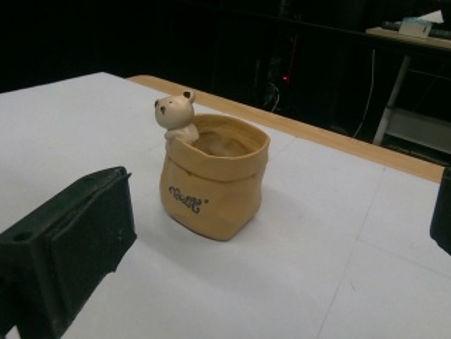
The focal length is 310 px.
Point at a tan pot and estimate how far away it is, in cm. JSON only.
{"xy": [213, 175], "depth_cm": 21.0}
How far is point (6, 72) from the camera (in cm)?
103.0
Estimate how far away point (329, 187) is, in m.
0.328
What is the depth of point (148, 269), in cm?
21.3
